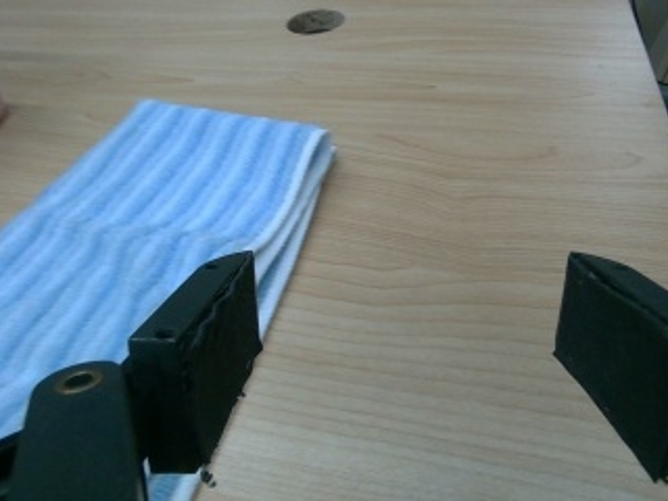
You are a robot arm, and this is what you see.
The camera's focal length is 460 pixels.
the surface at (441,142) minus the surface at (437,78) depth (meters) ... -0.046
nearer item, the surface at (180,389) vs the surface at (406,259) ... surface at (180,389)
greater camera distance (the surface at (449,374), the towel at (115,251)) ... towel at (115,251)
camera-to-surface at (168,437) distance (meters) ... 0.070
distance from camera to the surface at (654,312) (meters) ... 0.067
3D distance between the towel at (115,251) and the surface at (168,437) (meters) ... 0.144
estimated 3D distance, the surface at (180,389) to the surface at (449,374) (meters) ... 0.118
